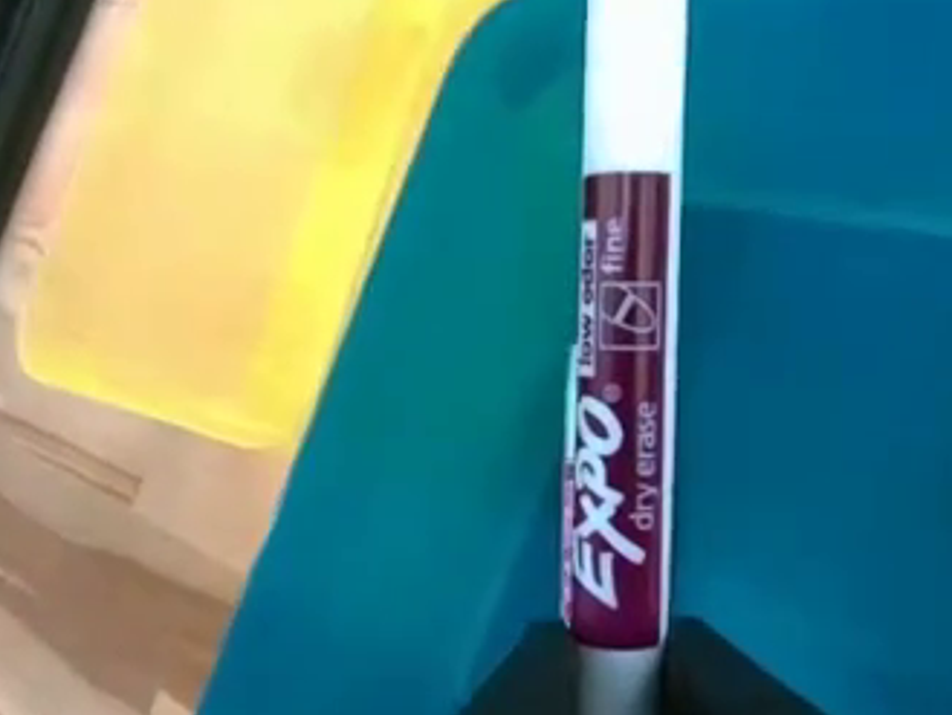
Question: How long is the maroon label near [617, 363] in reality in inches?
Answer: I make the maroon label near [617, 363] about 1.9 inches.

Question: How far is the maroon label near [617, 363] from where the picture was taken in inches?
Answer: Somewhere near 3.7 inches.

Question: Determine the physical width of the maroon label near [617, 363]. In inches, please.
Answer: The maroon label near [617, 363]: about 0.4 inches.

